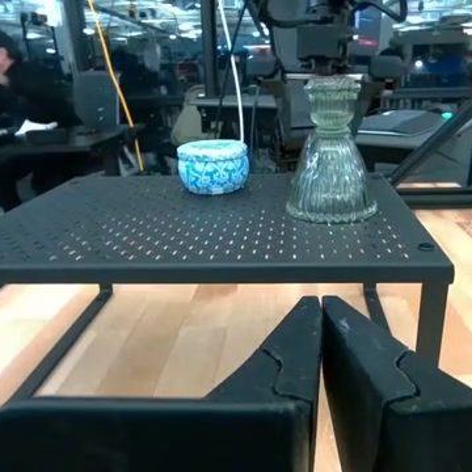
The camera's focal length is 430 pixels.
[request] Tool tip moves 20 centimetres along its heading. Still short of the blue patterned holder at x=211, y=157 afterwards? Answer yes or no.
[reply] yes
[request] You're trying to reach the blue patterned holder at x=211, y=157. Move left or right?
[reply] The blue patterned holder at x=211, y=157? left.
